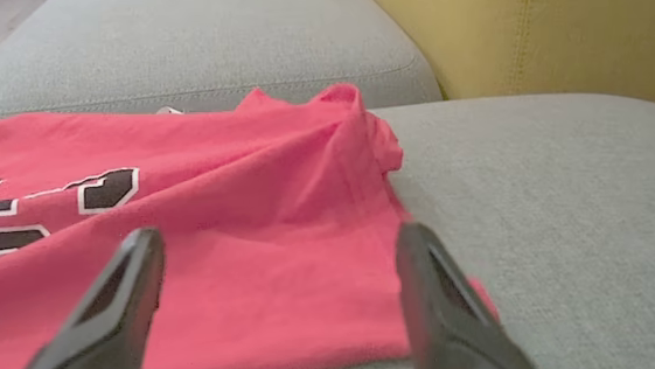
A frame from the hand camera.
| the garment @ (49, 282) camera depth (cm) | 22.5 |
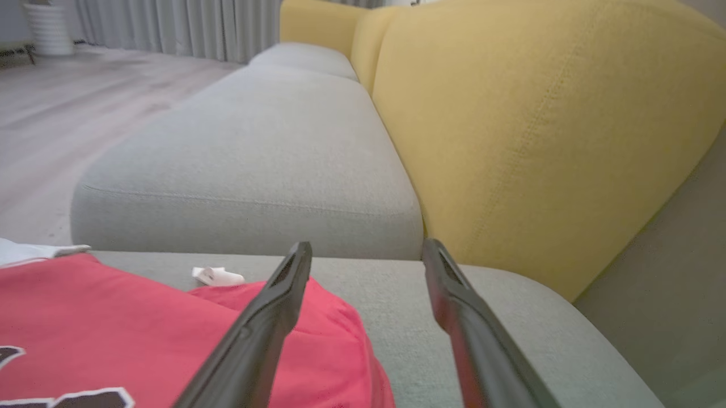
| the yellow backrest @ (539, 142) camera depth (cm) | 32.8 |
